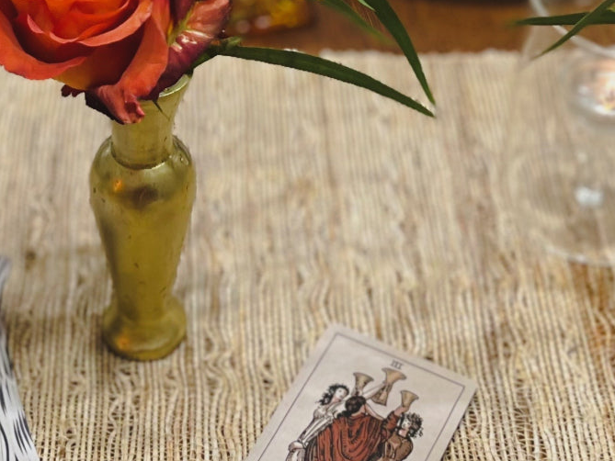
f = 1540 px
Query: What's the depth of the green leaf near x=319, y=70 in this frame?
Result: 25.6 inches
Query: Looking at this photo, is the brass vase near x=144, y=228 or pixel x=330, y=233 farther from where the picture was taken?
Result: Pixel x=330, y=233
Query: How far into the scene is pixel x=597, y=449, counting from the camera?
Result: 29.1 inches
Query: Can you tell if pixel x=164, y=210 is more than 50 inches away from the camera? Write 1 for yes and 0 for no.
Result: 0
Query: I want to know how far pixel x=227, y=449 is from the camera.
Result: 29.0 inches
